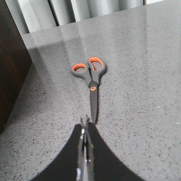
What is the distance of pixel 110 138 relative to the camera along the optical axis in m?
0.265

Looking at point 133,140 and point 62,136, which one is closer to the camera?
point 133,140

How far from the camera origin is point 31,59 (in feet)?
1.656

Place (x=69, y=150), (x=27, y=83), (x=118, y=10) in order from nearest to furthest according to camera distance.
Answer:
(x=69, y=150)
(x=27, y=83)
(x=118, y=10)

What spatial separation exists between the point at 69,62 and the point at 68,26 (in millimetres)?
268

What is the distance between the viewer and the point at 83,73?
391 millimetres

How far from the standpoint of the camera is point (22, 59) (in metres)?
0.444

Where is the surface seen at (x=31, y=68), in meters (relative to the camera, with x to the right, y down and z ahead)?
(-0.155, -0.058, 0.481)

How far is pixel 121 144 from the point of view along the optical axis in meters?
0.255

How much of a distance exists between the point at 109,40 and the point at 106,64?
12.5 cm

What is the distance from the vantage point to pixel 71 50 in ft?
1.713

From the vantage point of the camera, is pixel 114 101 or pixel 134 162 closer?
pixel 134 162

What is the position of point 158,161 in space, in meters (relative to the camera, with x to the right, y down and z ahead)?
(0.081, 0.085, 0.227)

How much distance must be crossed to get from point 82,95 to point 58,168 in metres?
0.284

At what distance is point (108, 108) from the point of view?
0.312 metres

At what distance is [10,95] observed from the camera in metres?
0.358

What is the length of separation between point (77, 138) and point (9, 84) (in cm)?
31.5

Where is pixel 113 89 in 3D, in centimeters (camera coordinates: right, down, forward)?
(4.4, -0.2, 34.9)

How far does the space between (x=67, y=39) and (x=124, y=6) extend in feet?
0.913

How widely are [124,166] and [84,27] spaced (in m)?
0.623

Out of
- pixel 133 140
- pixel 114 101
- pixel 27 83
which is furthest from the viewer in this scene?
pixel 27 83

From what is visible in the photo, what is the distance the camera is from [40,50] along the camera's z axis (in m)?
0.565
